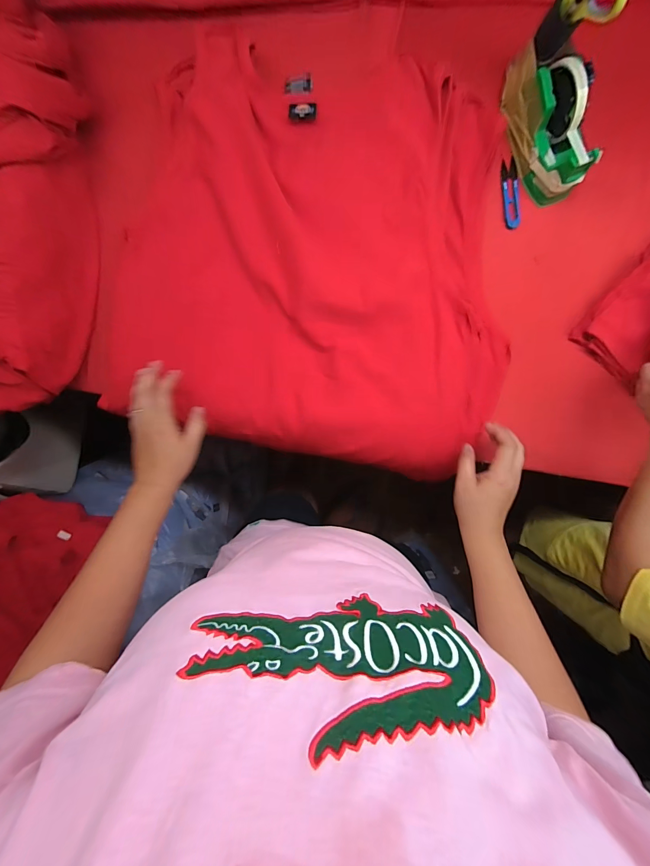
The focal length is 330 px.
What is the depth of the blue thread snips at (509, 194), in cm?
50.4
